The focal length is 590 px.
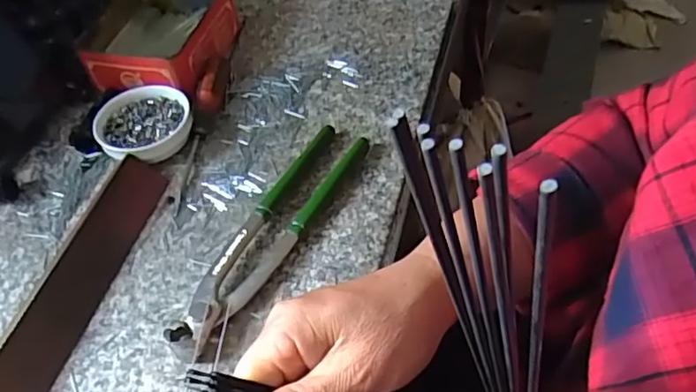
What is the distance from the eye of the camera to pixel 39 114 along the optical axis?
50.6cm

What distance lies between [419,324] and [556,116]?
1.27 metres

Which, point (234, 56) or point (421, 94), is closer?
point (421, 94)

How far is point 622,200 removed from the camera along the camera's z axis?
1.152 feet

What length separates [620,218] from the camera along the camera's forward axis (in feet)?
1.15

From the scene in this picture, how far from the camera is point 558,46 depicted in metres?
1.62

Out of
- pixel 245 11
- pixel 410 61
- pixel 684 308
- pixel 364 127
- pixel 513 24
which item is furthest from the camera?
pixel 513 24

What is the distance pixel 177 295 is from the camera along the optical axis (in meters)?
0.38

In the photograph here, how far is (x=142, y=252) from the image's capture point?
40.4 centimetres

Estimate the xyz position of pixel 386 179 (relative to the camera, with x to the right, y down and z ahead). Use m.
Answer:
(0.028, -0.012, 0.427)

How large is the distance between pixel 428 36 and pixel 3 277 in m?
0.39

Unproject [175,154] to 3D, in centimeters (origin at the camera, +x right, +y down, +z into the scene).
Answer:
(-13.5, -3.3, 46.0)

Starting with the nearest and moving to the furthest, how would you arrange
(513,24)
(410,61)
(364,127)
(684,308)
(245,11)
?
(684,308)
(364,127)
(410,61)
(245,11)
(513,24)

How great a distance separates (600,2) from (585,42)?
0.17 meters

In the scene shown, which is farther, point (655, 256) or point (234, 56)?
point (234, 56)

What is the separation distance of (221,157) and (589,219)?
0.883ft

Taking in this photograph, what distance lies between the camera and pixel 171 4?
1.889 feet

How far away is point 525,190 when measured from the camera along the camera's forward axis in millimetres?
334

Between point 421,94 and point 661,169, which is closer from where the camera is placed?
point 661,169

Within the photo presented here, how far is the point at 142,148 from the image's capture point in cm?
43.3

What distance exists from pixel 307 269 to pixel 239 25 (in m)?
0.30

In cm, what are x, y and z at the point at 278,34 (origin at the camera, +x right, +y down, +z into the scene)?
(-6.6, -15.3, 55.8)

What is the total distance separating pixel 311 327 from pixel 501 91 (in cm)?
143.6
